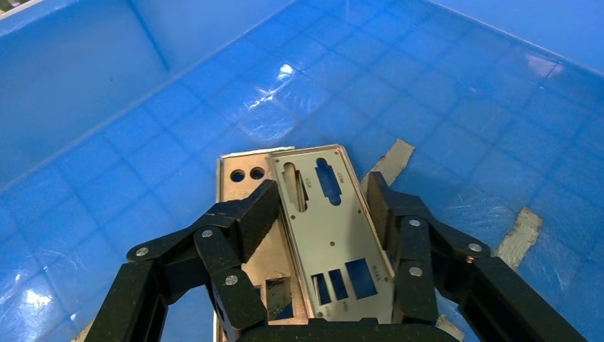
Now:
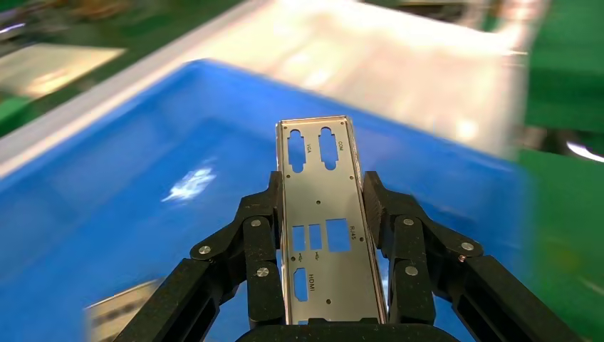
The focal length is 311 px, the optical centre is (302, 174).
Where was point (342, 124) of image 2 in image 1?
moved
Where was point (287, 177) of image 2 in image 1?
moved
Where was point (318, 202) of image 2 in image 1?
moved
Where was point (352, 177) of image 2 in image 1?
moved
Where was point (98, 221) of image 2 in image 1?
[206, 80]
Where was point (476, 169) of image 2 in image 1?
out of view
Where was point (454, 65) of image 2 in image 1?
out of view
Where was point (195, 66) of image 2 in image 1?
out of view
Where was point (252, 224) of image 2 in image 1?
on the gripper
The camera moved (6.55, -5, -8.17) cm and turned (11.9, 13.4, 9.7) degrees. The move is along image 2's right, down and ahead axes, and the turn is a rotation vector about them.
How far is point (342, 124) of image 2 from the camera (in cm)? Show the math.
Same point in image 1: it moved, so can't triangulate
Estimated depth ≈ 18.7 cm
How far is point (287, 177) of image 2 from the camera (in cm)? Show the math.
Same point in image 1: it moved, so can't triangulate
Estimated depth ≈ 17.0 cm
